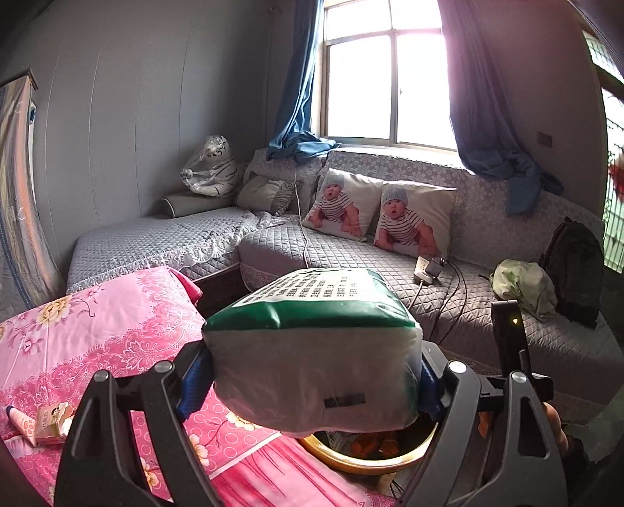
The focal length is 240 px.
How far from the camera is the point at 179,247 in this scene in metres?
1.02

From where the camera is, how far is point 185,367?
0.237 feet

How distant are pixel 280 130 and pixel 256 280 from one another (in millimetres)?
1185

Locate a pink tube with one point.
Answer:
[22, 423]

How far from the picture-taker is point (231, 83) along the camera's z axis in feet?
5.74

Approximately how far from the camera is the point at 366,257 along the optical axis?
3.282 ft

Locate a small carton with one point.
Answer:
(53,421)

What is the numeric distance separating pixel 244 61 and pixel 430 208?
219.7 cm

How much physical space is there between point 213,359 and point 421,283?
2.680 ft

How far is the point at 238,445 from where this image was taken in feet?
0.63

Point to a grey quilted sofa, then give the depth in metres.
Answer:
[351,257], 0.989 metres

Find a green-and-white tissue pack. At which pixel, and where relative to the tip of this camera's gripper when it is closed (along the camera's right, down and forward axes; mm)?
(312,343), offset (0, -4, -53)

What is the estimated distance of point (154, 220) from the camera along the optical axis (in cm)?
147.0

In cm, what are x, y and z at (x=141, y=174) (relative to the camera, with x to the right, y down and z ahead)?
(-133.1, -61.8, 145.4)

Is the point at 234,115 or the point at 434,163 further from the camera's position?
the point at 234,115

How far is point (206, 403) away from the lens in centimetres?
23.7

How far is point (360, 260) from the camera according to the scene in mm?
976

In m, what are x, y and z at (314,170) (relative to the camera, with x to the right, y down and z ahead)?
(0.015, -0.587, 1.621)

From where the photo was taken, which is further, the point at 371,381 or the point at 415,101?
the point at 415,101

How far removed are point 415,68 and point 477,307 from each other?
5.819 feet

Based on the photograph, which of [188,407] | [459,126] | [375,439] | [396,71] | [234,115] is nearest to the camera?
[188,407]
